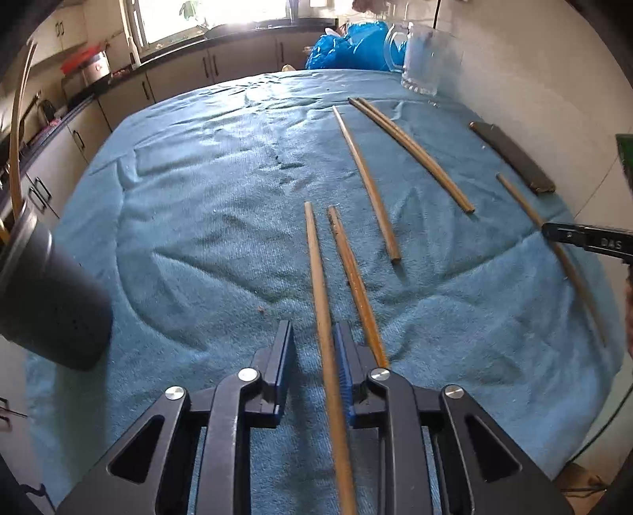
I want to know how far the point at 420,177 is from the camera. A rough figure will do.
roughly 0.20 m

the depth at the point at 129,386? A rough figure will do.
roughly 0.10 m

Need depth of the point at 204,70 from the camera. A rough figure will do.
roughly 0.90 m

